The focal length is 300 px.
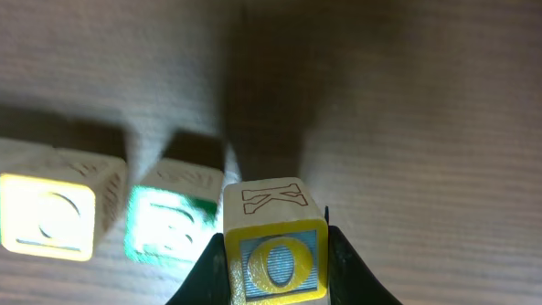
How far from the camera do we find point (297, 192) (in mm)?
103

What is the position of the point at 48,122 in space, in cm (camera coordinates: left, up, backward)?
(9.2, 1.2, -12.1)

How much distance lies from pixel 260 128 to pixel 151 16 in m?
0.06

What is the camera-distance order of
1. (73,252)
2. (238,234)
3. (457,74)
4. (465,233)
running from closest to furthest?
(238,234) < (73,252) < (457,74) < (465,233)

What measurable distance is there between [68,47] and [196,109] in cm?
5.4

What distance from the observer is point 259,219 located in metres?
0.09

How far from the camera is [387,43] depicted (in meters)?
0.12

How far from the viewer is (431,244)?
0.498 feet

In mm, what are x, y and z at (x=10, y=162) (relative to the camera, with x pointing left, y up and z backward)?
(93, -3, -104)

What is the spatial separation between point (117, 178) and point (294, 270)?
7.9cm

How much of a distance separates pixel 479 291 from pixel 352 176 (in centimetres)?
10.4

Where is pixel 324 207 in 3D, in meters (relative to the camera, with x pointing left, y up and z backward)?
(-0.025, -0.026, -0.141)

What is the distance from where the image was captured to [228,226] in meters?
0.09

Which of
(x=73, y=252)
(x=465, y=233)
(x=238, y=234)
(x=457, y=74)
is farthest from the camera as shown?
(x=465, y=233)

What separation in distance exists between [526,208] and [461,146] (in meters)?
0.05

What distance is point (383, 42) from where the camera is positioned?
0.12m

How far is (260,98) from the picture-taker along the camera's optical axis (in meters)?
0.12

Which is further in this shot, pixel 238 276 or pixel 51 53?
pixel 51 53

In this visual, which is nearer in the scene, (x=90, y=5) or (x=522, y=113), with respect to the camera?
(x=90, y=5)

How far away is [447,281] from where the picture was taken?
0.16 metres

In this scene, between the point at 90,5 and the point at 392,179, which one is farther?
the point at 392,179

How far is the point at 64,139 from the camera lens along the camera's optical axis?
12.3 centimetres

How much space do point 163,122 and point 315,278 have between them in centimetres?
8.5
